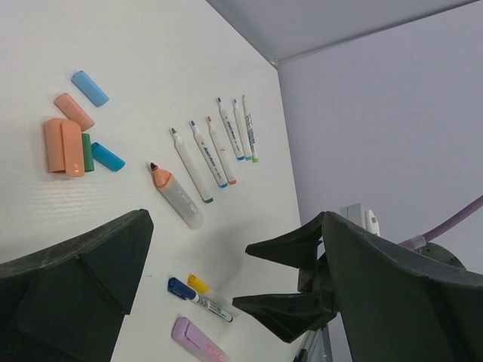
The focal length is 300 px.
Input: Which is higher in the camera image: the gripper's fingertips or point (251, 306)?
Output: In the camera image, the gripper's fingertips appear higher than point (251, 306).
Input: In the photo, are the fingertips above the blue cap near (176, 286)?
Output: Yes.
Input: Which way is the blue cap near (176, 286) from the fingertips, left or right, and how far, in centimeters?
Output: Best guess: 6.8 cm left.
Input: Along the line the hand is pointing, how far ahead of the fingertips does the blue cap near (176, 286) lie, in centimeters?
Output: The blue cap near (176, 286): 2.9 cm.
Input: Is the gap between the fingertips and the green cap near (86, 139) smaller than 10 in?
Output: Yes.
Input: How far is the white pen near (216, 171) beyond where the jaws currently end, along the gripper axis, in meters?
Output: Around 0.200 m forward.
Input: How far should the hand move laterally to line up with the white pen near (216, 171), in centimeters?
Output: 3.8 cm left, roughly.
